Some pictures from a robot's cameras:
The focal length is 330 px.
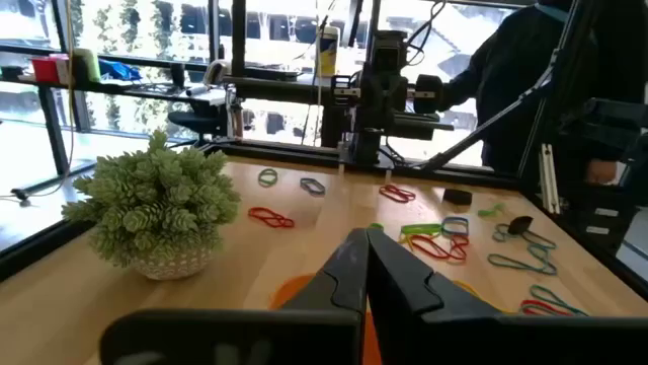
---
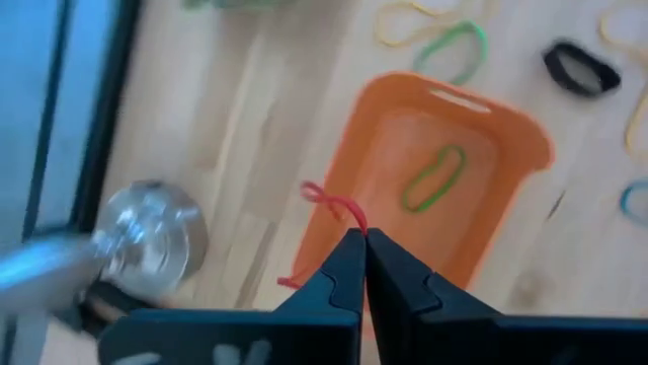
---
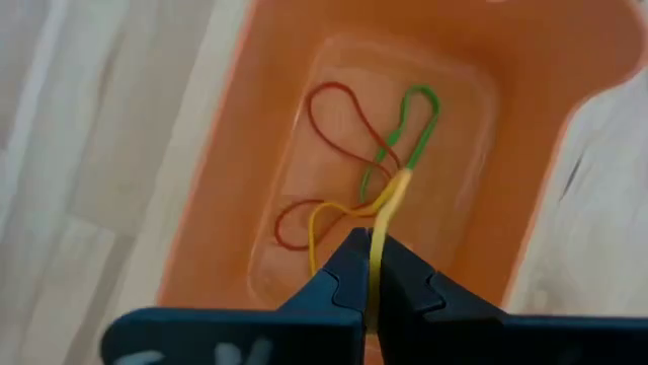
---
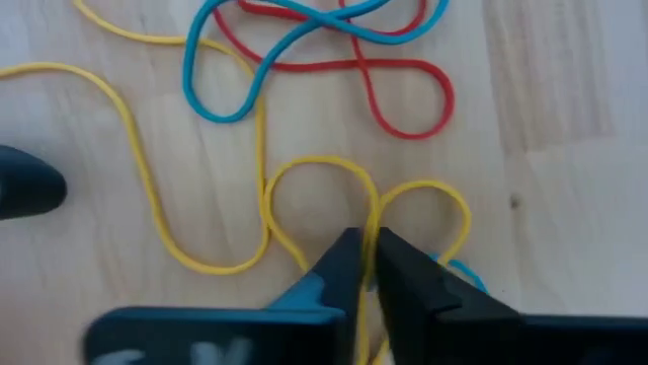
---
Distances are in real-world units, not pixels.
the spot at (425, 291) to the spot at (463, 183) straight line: 4.4 cm
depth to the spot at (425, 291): 6.5 cm
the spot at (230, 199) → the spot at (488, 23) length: 9.0 cm
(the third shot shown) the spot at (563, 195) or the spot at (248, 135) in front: the spot at (248, 135)
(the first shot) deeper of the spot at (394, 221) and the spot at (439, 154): the spot at (439, 154)
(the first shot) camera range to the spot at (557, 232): 55.2 cm
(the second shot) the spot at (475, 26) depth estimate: 29.2 cm
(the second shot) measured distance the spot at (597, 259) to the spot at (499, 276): 8.0 cm
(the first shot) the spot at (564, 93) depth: 64.0 cm
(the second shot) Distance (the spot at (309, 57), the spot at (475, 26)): 15.7 cm
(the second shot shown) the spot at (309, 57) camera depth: 33.3 cm
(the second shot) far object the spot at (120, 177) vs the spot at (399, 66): the spot at (120, 177)
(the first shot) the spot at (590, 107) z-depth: 67.4 cm
